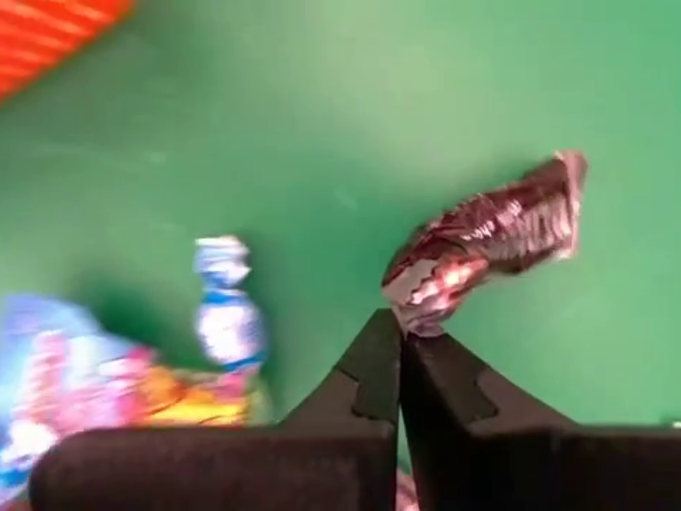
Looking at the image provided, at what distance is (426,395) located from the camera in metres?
0.077

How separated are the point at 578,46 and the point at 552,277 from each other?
0.242ft

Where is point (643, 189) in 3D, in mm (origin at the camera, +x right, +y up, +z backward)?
(99, 22, -147)

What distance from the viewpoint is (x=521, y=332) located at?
155mm

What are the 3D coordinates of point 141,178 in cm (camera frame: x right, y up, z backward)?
(-6.5, 2.5, -15.1)

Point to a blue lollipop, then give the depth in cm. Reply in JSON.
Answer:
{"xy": [226, 320], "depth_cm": 14.0}

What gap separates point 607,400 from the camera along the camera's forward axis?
0.157 m

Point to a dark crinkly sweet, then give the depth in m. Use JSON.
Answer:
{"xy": [491, 240], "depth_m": 0.109}

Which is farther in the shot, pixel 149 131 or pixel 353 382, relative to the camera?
pixel 149 131

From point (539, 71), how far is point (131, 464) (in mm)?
152

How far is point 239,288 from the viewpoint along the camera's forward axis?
0.507ft

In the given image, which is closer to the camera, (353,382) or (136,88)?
(353,382)

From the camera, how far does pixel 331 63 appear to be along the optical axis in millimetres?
144

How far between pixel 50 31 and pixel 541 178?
13.4cm

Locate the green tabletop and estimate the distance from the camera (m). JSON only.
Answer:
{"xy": [640, 129], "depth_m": 0.144}

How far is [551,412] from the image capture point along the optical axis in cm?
6.2

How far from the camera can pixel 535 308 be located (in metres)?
0.154

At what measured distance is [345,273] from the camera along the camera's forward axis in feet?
0.503

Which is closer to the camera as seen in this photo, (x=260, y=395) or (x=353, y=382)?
(x=353, y=382)
